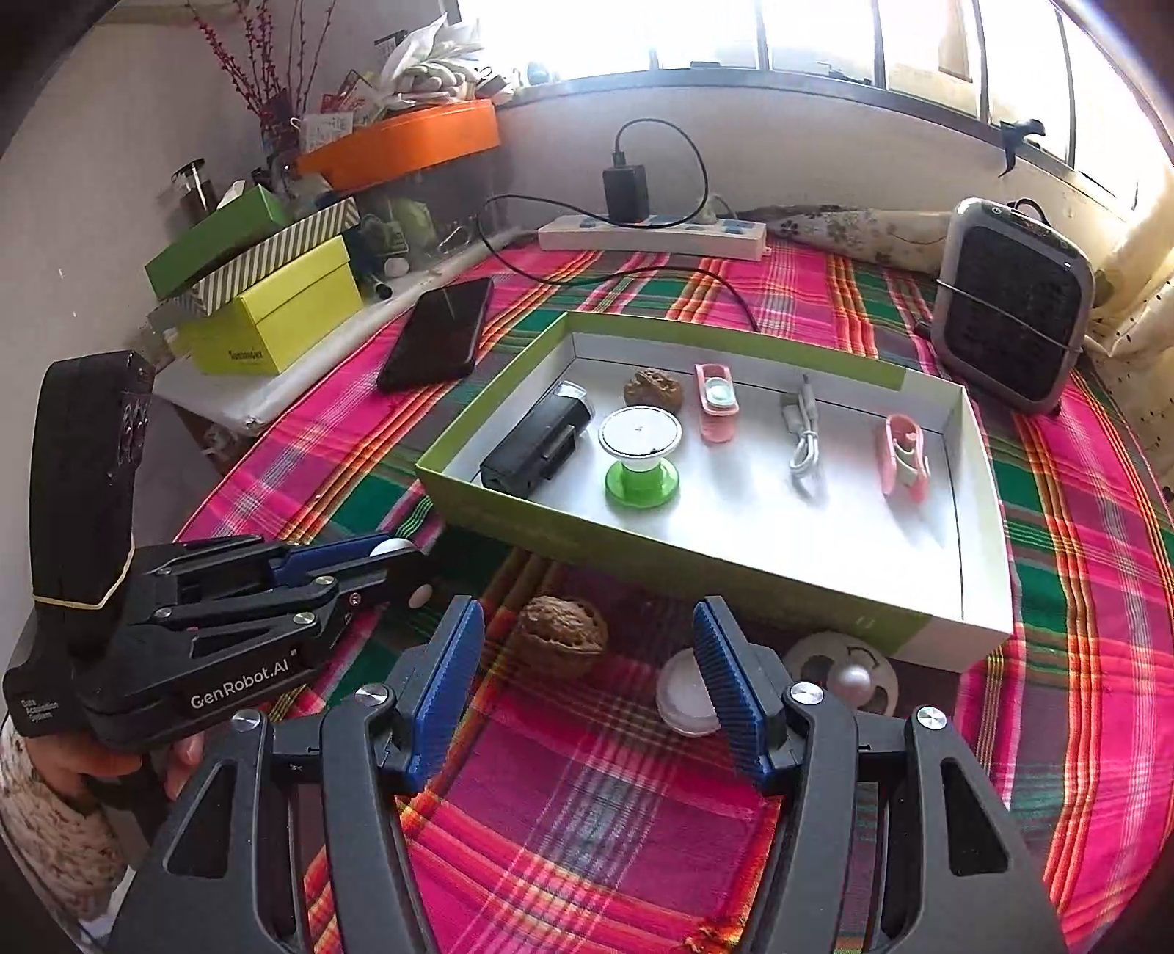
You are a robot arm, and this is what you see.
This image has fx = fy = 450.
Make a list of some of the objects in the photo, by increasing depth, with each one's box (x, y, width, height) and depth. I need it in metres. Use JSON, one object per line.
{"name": "white round disc", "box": [783, 631, 116, 85], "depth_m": 0.109}
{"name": "white round lid", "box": [656, 649, 64, 88], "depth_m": 0.123}
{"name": "brown walnut", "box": [514, 596, 94, 82], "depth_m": 0.136}
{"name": "green white box tray", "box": [417, 313, 596, 358], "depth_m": 0.145}
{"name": "pink plastic clip", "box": [877, 414, 53, 91], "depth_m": 0.178}
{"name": "green white round stand", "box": [599, 406, 83, 103], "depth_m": 0.178}
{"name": "white round lid", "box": [599, 406, 83, 54], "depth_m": 0.181}
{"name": "pink plastic clip", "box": [695, 363, 45, 80], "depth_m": 0.203}
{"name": "white coiled cable", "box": [782, 375, 37, 102], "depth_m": 0.212}
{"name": "brown walnut", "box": [624, 368, 60, 47], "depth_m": 0.216}
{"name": "black smartphone", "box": [377, 277, 115, 116], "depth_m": 0.319}
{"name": "yellow box", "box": [177, 236, 185, 139], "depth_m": 0.345}
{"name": "white power strip", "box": [538, 215, 228, 46], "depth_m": 0.377}

